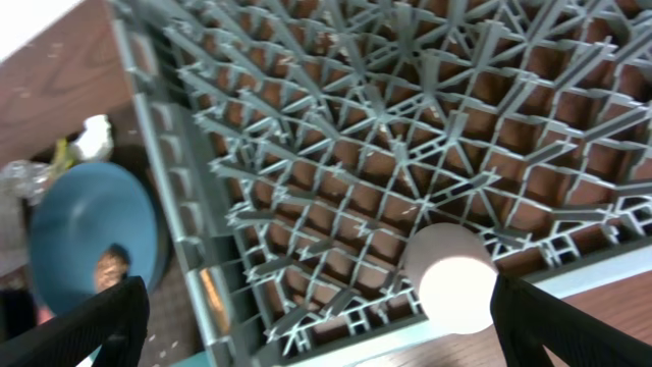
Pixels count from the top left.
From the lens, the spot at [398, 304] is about 0.329 m away.
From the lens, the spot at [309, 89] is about 0.344 m away.
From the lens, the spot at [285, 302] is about 0.358 m away.
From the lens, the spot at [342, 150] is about 0.363 m away.
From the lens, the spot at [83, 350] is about 0.064 m away.
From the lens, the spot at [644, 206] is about 0.274 m away.
